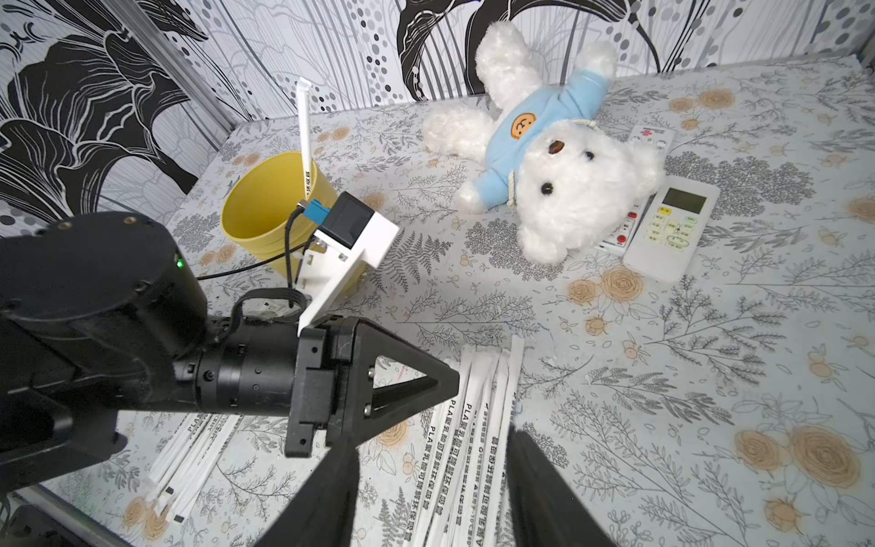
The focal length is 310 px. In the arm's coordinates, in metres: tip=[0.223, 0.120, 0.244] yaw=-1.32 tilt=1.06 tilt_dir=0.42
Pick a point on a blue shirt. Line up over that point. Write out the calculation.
Blue shirt: pixel (551, 105)
Spot straight below the gripper: (502, 473)
Error right in the image ≈ 0.097 m
Error up in the image ≈ 0.320 m
Image right, in the arm's axes = (cos(yaw), sin(yaw)) = (cos(-1.32), sin(-1.32)) = (0.248, -0.969)
Image up, in the arm's axes = (-sin(yaw), cos(yaw)) = (0.969, 0.248)
Move = error right · image right + error up · image up = 0.097 · (0.248, -0.969) + 0.320 · (0.969, 0.248) = (0.334, -0.015) m
New position = tip + move = (0.223, 0.120) + (0.334, -0.015) = (0.557, 0.105) m
Length of the move = √(0.334² + (-0.015)²) = 0.334 m
Already lined up (within 0.02 m)? 0.334 ≥ 0.02, so no
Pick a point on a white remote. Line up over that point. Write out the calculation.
White remote: pixel (657, 257)
Spot straight below the gripper: (502, 473)
Error right in the image ≈ 0.182 m
Error up in the image ≈ 0.182 m
Image right, in the arm's axes = (cos(yaw), sin(yaw)) = (cos(-1.32), sin(-1.32)) = (0.248, -0.969)
Image up, in the arm's axes = (-sin(yaw), cos(yaw)) = (0.969, 0.248)
Move = error right · image right + error up · image up = 0.182 · (0.248, -0.969) + 0.182 · (0.969, 0.248) = (0.221, -0.131) m
New position = tip + move = (0.223, 0.120) + (0.221, -0.131) = (0.444, -0.011) m
Length of the move = √(0.221² + (-0.131)²) = 0.257 m
Already lined up (within 0.02 m)? 0.257 ≥ 0.02, so no
